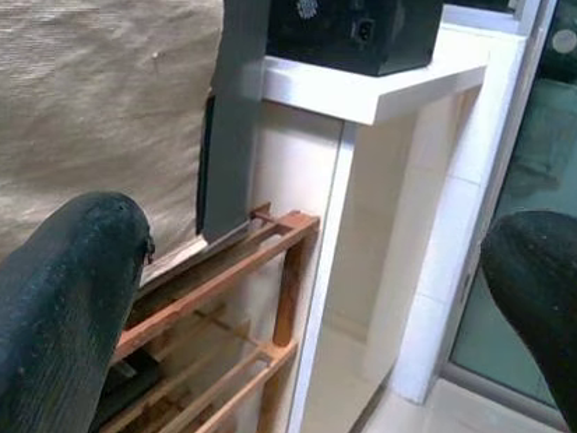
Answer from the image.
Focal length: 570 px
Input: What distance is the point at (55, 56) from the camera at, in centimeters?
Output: About 29.8 cm from the camera.
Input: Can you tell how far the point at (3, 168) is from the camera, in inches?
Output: I'd say 11.6 in.
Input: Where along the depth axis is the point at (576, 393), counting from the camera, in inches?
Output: I'd say 3.1 in.
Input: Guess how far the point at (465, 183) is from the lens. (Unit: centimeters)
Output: About 108.0 cm.
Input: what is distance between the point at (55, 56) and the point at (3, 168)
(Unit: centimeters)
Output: roughly 6.6 cm
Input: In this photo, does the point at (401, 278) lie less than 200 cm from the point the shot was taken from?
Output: Yes
